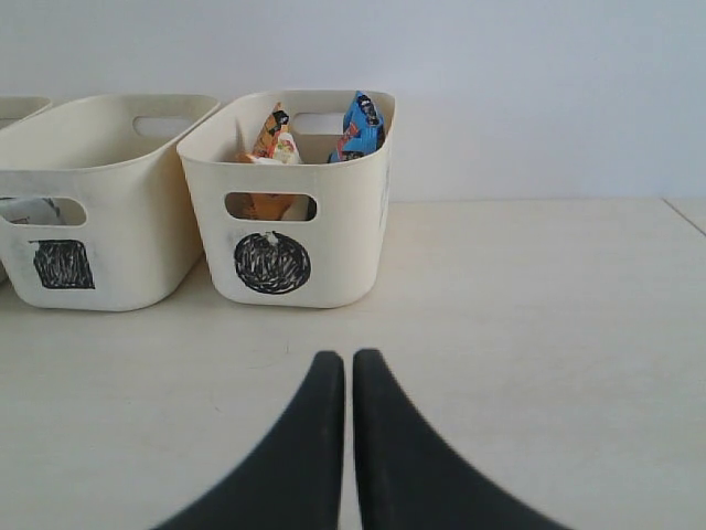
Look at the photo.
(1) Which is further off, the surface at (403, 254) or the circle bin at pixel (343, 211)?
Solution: the surface at (403, 254)
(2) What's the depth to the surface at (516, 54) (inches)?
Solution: about 23.9 inches
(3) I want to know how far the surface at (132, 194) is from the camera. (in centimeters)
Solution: about 44.3 centimeters
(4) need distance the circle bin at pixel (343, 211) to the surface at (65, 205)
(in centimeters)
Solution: about 24.4 centimeters
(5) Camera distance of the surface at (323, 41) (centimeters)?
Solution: about 61.1 centimeters
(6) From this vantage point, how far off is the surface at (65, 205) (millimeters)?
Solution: about 476 millimeters
